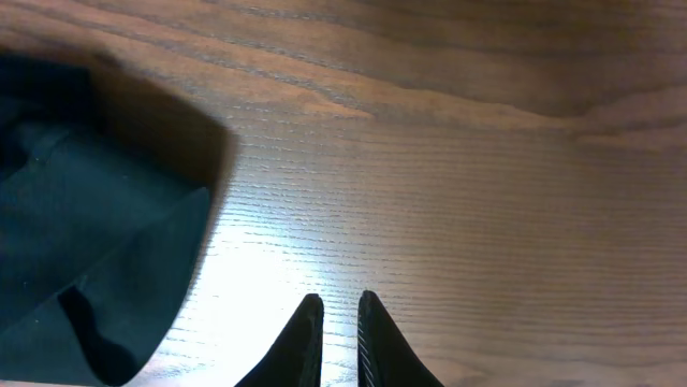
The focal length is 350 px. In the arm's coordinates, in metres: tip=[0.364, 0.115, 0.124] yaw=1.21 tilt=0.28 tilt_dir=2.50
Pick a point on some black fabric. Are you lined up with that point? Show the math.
Black fabric: at (103, 216)
Going straight down, the gripper lands at: (324, 212)
Offset right in the image ≈ -0.118 m
Offset up in the image ≈ 0.007 m
Image right, in the arm's axes = (cos(yaw), sin(yaw)) = (cos(1.21), sin(1.21)) = (0.353, 0.936)
Image up, in the arm's axes = (-sin(yaw), cos(yaw)) = (-0.936, 0.353)
Move = offset right * image right + offset up * image up = -0.118 * (0.353, 0.936) + 0.007 * (-0.936, 0.353) = (-0.048, -0.108) m
Target = tip + move = (0.364, 0.115) + (-0.048, -0.108) = (0.316, 0.007) m
Distance to move = sqrt((-0.048)^2 + (-0.108)^2) = 0.118 m
Lined up (within 0.02 m)? 0.118 >= 0.02, so no
